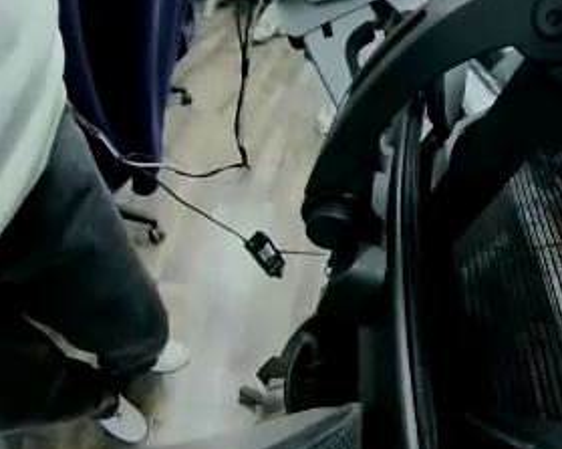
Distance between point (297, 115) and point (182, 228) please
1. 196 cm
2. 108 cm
2
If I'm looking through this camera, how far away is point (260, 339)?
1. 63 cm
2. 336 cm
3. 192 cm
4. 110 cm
4
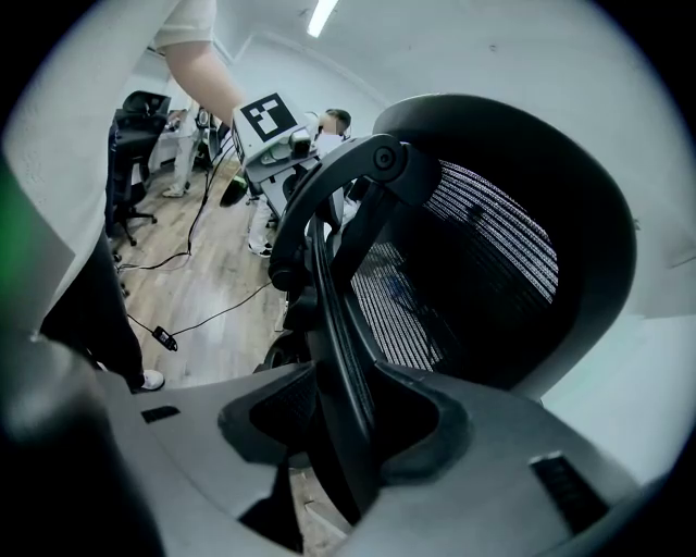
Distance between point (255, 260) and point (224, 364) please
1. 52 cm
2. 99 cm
2
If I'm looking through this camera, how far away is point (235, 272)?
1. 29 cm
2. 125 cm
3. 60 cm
2
